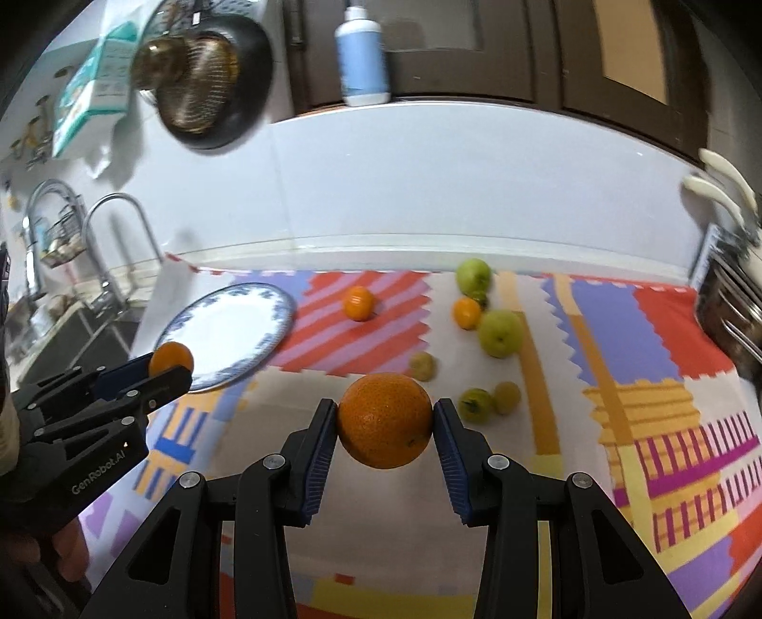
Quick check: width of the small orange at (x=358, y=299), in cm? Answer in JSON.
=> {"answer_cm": 4}
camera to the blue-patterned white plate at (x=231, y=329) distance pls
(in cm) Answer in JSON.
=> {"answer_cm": 36}
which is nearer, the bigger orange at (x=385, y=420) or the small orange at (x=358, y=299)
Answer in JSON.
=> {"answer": "bigger orange"}
